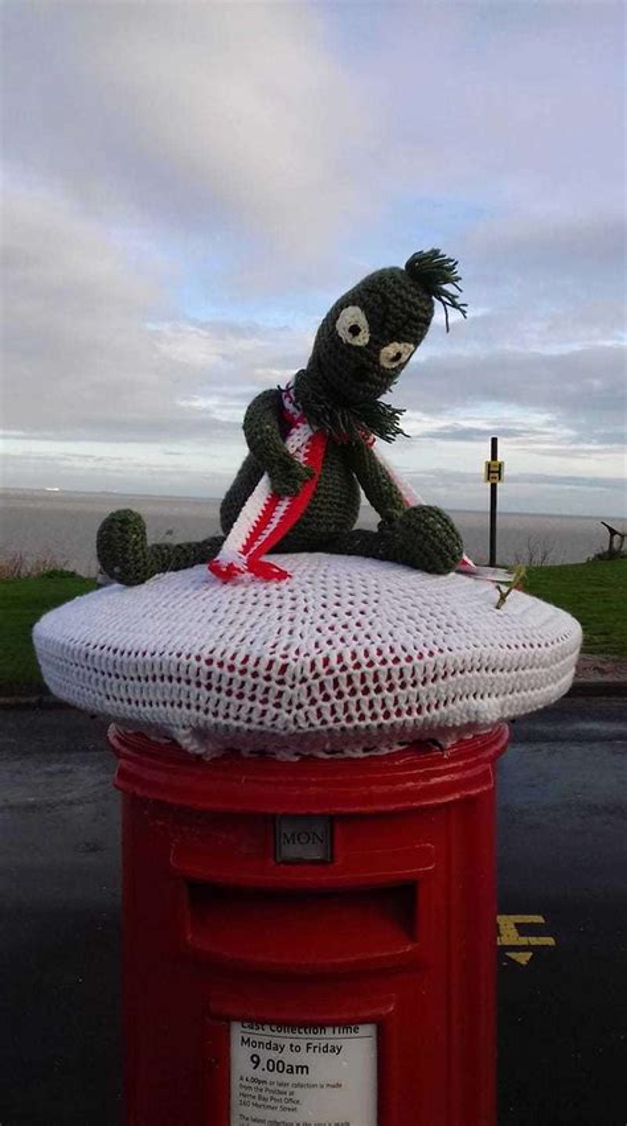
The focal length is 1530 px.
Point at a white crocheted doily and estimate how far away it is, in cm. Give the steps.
Position in the image: (308, 657)
Endpoints: (39, 657), (574, 657)
Apparent size = 574 − 39 = 535 px
Actual size ≈ 52.4 cm
Depth = focal length × actual size / apparent size = 1530 × 52.4 / 535 = 149.9 cm
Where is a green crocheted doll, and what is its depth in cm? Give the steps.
Position in the image: (322, 448)
Endpoints: (136, 583), (459, 279)
Apparent size = √((459 − 136)² + (583 − 279)²) = 444 px
Actual size ≈ 49.6 cm
Depth = focal length × actual size / apparent size = 1530 × 49.6 / 444 = 170.9 cm
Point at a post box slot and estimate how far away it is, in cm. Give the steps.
Position in the image: (302, 925)
Endpoints: (188, 923), (416, 925)
Apparent size = √((416 − 188)² + (925 − 923)²) = 228 px
Actual size ≈ 23.1 cm
Depth = focal length × actual size / apparent size = 1530 × 23.1 / 228 = 155.0 cm
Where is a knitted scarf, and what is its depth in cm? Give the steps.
Position in the image: (286, 510)
Endpoints: (214, 574), (365, 436)
Apparent size = √((365 − 214)² + (574 − 436)²) = 205 px
Actual size ≈ 22.5 cm
Depth = focal length × actual size / apparent size = 1530 × 22.5 / 205 = 167.9 cm
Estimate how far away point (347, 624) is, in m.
1.481
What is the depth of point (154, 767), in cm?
157.3
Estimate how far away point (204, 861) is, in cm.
153.4
